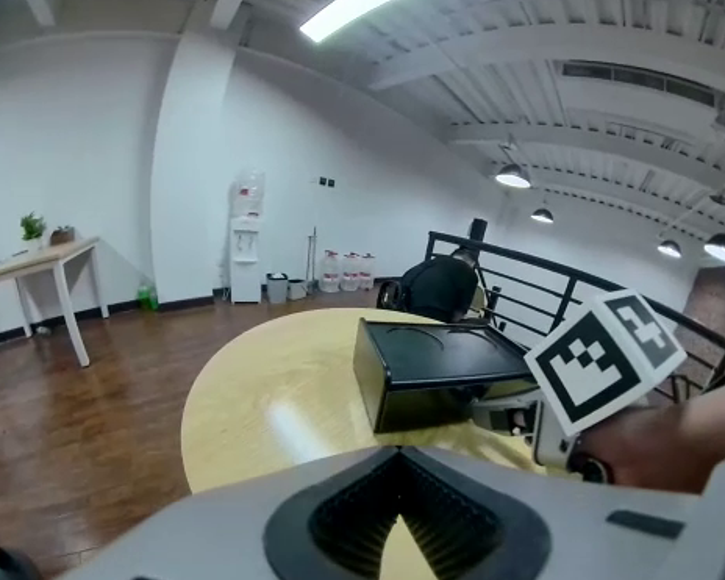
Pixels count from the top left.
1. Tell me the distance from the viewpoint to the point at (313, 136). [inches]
102 inches
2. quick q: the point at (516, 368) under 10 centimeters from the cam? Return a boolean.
false
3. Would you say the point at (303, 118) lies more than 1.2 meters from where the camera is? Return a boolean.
true
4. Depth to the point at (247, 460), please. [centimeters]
19 centimeters
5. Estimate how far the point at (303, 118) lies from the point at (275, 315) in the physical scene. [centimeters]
218 centimeters
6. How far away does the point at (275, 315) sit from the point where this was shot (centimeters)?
225 centimeters
